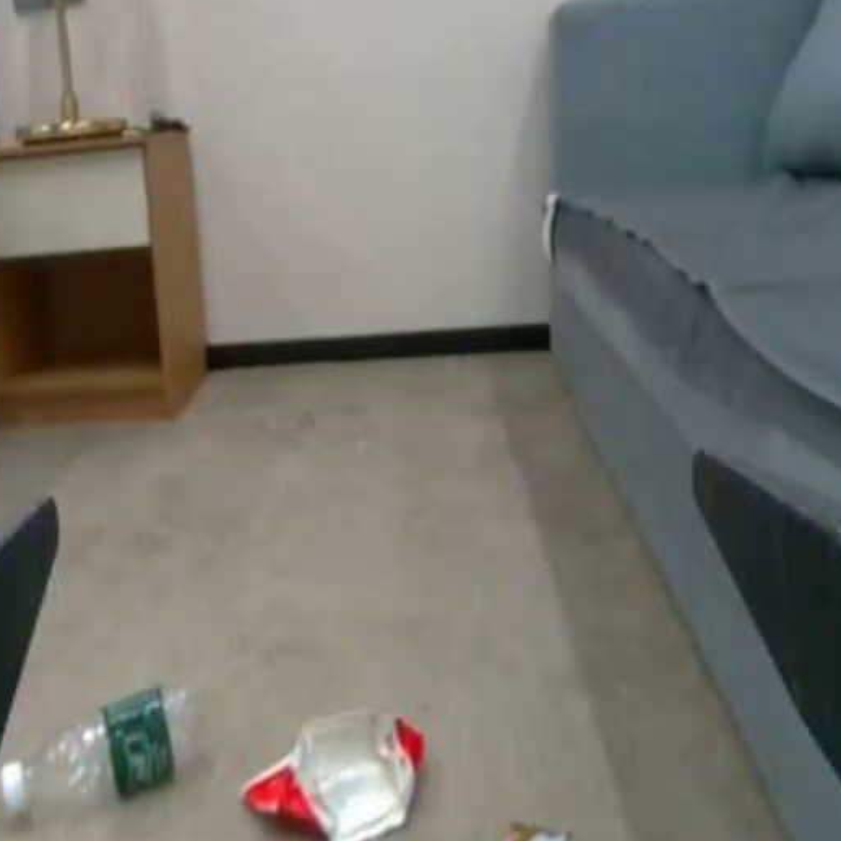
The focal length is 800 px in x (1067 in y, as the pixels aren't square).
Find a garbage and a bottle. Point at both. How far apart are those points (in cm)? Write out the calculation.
Garbage: at (345, 783), depth: about 66.8 cm
Bottle: at (122, 754), depth: about 70.0 cm
Offset in the image plane: about 19.4 cm
Depth offset = 70.0 - 66.8 = 3.2 cm
Distance = sqrt(offset in the image plane^2 + depth offset^2) = sqrt(19.4^2 + 3.2^2) = 19.7 cm
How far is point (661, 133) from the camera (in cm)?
157.3
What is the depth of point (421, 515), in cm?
117.4
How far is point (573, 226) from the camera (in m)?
1.254
